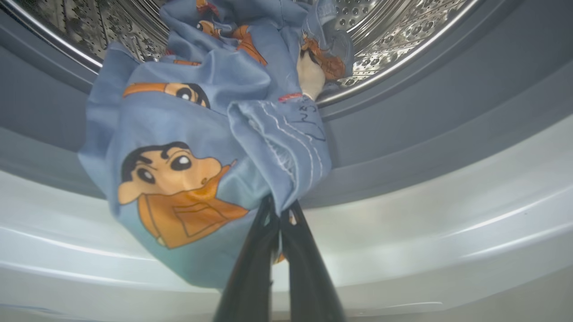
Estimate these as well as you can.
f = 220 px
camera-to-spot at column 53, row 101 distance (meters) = 0.108
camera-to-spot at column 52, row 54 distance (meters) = 0.122
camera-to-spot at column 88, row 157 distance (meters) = 0.099
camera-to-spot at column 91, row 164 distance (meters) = 0.099
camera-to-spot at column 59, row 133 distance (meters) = 0.101
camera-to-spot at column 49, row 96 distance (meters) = 0.108
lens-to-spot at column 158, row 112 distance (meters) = 0.103
